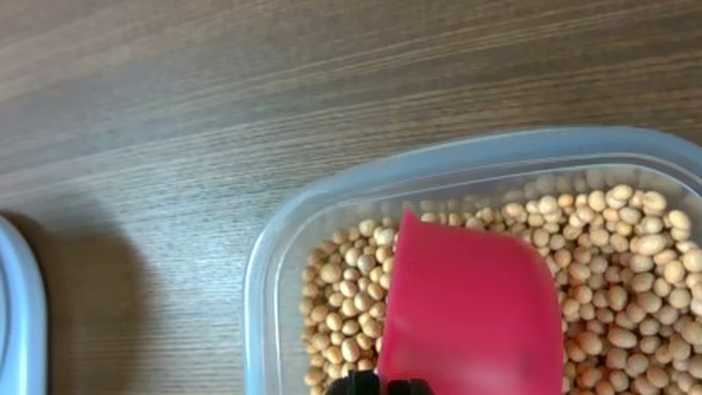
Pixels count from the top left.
Prompt: How far would I have to move to get from point (x=321, y=245) to point (x=129, y=116) in a straight line? Measure in mm.
Response: about 187 mm

Prompt: What is the Euclidean distance between point (x=87, y=96) and point (x=333, y=389)? Measure in mm.
Response: about 320 mm

Prompt: Camera-to-point (x=87, y=96) range? Measure in mm.
Response: about 347 mm

Prompt: Between point (x=321, y=245) and point (x=129, y=116), which is at greater depth?
Response: point (x=129, y=116)

Prompt: If I'm looking through this camera, how far away is point (x=19, y=141)? Measure in mm.
Response: about 368 mm

Prompt: Can you tell how far point (x=55, y=271) is from the camera? Measure in mm.
Response: about 337 mm

Prompt: please estimate depth for point (x=278, y=375)
Measure in mm.
Response: about 190 mm

